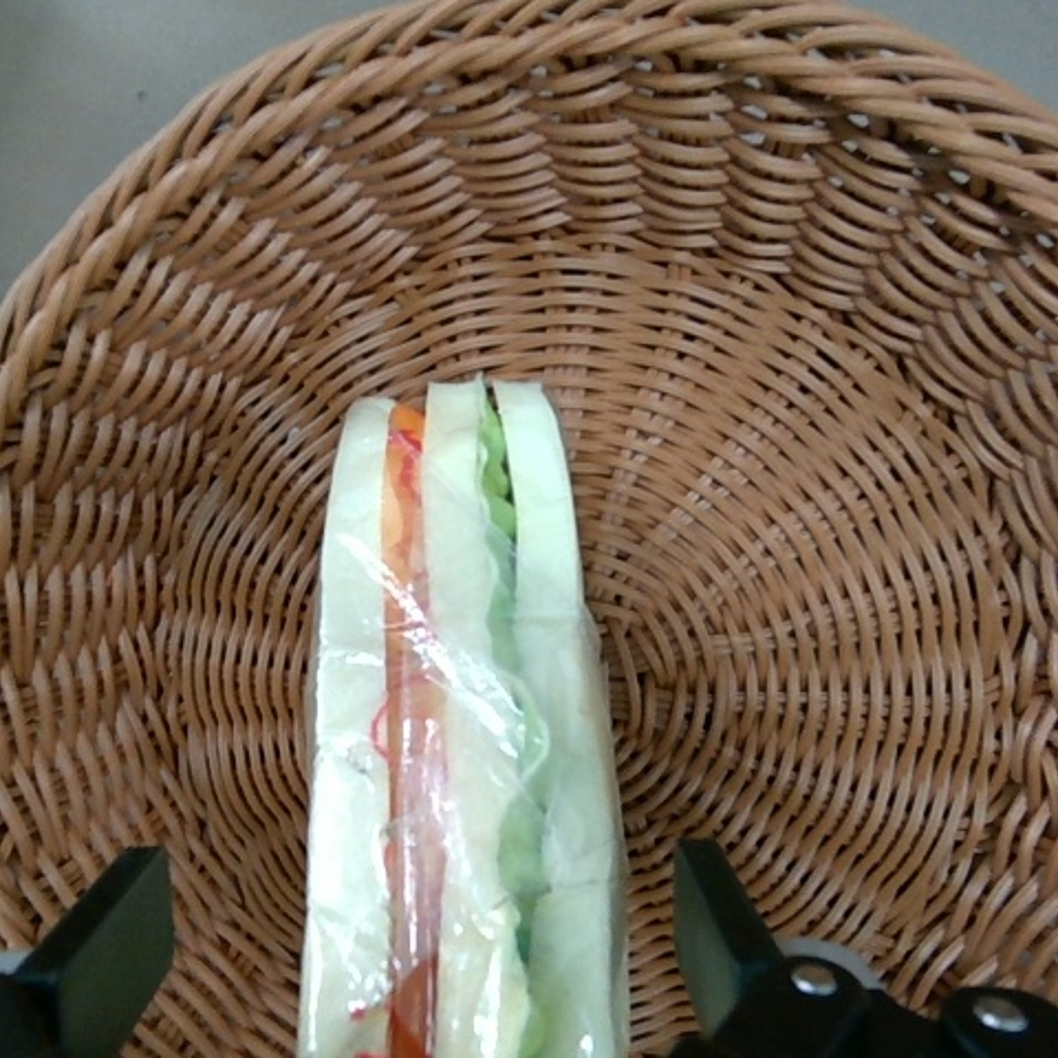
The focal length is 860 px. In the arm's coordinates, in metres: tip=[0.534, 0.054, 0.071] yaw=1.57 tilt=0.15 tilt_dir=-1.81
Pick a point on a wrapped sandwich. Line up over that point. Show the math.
Wrapped sandwich: pixel (461, 750)
Going straight down, the gripper lands at: (417, 815)
Error right in the image ≈ 0.012 m
Error up in the image ≈ 0.020 m
Image right, in the arm's axes = (cos(yaw), sin(yaw)) = (cos(1.57), sin(1.57)) = (0.001, 1.000)
Image up, in the arm's axes = (-sin(yaw), cos(yaw)) = (-1.000, 0.001)
Move = error right × image right + error up × image up = 0.012 × (0.001, 1.000) + 0.020 × (-1.000, 0.001) = (-0.020, 0.012) m
Target = tip + move = (0.534, 0.054) + (-0.020, 0.012) = (0.514, 0.066) m
Length of the move = √((-0.020)² + 0.012²) = 0.023 m
Lined up before the move (within 0.02 m)? 0.023 ≥ 0.02, so no
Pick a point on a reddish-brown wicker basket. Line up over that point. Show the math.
Reddish-brown wicker basket: pixel (827, 441)
Going straight down, the gripper lands at: (417, 815)
Error right in the image ≈ 0.087 m
Error up in the image ≈ 0.069 m
Image right, in the arm's axes = (cos(yaw), sin(yaw)) = (cos(1.57), sin(1.57)) = (0.001, 1.000)
Image up, in the arm's axes = (-sin(yaw), cos(yaw)) = (-1.000, 0.001)
Move = error right × image right + error up × image up = 0.087 × (0.001, 1.000) + 0.069 × (-1.000, 0.001) = (-0.069, 0.087) m
Target = tip + move = (0.534, 0.054) + (-0.069, 0.087) = (0.465, 0.141) m
Length of the move = √((-0.069)² + 0.087²) = 0.111 m
Lined up before the move (within 0.02 m)? 0.111 ≥ 0.02, so no
